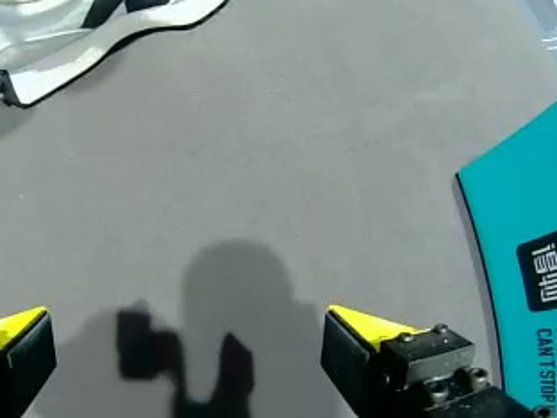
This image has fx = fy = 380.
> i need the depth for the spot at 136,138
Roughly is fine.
~0.25 m
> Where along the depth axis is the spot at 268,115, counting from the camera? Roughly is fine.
~0.29 m
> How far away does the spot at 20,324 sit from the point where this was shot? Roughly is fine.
~0.08 m
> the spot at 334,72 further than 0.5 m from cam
No
